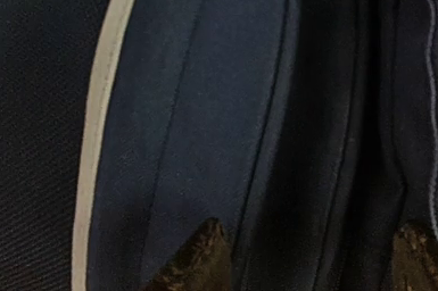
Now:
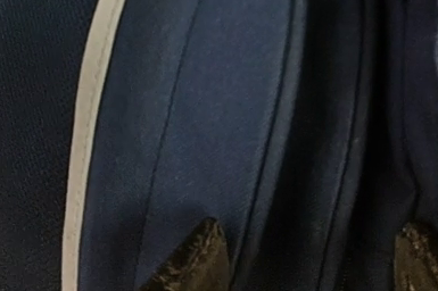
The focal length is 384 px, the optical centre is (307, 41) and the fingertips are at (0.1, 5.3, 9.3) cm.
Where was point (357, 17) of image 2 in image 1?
[352, 23]
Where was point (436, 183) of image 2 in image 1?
[424, 176]
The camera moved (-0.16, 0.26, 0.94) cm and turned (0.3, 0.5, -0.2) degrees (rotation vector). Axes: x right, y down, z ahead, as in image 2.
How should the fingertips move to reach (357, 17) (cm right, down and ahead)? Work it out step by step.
In image 1: (352, 23)
Lens distortion: small
Without the rotation = (352, 23) rotated by (-0.3, -0.5, 0.2) degrees = (349, 25)
Parallax in x = 349 - 357 = -8 px, too small to triangulate
Depth ~ 11.5 cm
Right of the camera = (x - centre x) * depth / focal length = (357 - 307) * 11.5 / 384 = 1.5 cm
Down from the camera = (y - centre y) * depth / focal length = (17 - 41) * 11.5 / 384 = -0.7 cm
From the fingertips = (right, down, depth) - fingertips = (1.5, -0.7, 11.5) - (0.1, 5.3, 9.3) = (1.4, -6.0, 2.2) cm
Between the fingers? no
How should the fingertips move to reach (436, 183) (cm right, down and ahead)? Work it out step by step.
In image 1: (424, 176)
Lens distortion: too large to triangulate
Depth ~ 8.4 cm
Right of the camera ~ 3.1 cm
Down from the camera ~ 3.4 cm
From the fingertips = (right, down, depth) - fingertips = (3.1, 3.4, 8.4) - (0.1, 5.3, 9.3) = (3.0, -1.9, -0.9) cm
Between the fingers? no
